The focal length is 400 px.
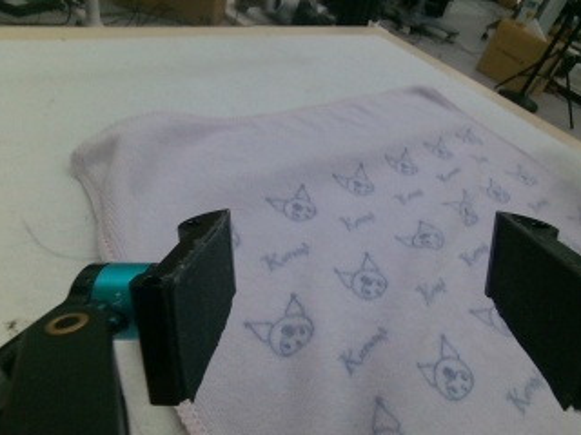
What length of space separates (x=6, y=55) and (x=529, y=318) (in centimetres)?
35.2

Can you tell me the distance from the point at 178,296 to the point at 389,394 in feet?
0.405

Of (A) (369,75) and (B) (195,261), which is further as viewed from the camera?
(A) (369,75)

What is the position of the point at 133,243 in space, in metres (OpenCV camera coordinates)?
(-0.073, 0.012, 0.191)

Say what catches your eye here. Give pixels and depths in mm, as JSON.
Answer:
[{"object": "towel", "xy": [374, 209], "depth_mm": 249}]

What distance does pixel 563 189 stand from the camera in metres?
0.330

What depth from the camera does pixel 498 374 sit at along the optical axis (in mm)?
176

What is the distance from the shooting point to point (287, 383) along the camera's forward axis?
0.155 meters

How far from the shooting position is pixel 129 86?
295 millimetres

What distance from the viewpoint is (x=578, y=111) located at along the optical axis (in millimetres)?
2570

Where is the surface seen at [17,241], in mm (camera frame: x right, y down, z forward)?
(-117, 11, 180)

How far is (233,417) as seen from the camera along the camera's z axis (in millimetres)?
143

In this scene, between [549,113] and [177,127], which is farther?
[549,113]

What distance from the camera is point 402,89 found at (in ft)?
1.333

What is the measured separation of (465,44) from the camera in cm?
315.6

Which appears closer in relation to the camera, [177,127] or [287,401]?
[287,401]

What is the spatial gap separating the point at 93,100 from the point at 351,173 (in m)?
0.179

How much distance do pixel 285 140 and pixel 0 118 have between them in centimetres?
16.9
